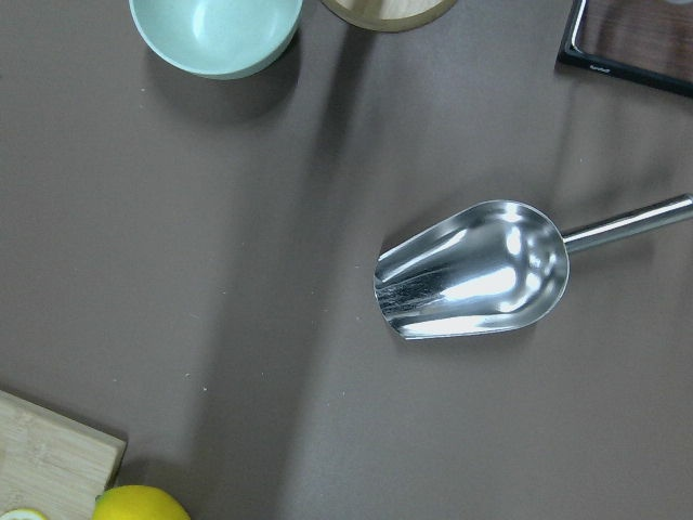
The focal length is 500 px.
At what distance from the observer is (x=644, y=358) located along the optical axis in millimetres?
406

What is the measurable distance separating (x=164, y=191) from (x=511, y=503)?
1.286 ft

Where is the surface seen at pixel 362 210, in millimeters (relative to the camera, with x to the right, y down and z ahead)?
(12, -40, 422)

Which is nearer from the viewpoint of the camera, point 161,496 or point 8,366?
point 161,496

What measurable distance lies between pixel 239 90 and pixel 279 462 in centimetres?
31.8

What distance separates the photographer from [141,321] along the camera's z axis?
43.2 cm

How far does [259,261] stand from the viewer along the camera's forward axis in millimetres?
427

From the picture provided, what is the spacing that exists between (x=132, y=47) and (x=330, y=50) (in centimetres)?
17.4

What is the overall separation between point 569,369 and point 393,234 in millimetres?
181

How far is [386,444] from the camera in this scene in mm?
418

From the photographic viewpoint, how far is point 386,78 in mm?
423

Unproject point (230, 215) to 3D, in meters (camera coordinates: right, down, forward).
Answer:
(-0.101, -0.037, 0.429)

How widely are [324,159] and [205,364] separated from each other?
0.202 meters

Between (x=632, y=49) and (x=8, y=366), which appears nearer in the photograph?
(x=632, y=49)

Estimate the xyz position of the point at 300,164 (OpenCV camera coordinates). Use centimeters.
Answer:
(-4.0, -8.0, 42.6)

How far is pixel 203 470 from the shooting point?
0.426 meters

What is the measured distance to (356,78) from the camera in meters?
0.424

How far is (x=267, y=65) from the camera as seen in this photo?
42.9 cm

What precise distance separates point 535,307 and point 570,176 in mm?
119

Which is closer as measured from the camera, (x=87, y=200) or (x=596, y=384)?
(x=596, y=384)

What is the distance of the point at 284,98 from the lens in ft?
1.404
